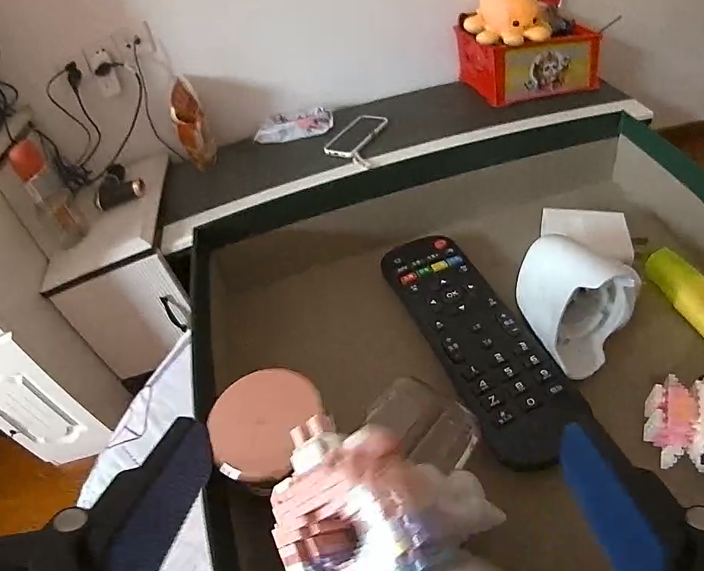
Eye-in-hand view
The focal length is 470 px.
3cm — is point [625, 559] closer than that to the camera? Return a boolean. False
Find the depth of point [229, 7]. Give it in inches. 36.0in
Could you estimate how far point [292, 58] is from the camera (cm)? 103.6cm
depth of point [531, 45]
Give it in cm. 91.4cm
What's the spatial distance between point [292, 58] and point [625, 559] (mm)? 1160mm
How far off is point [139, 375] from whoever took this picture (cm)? 110.4cm
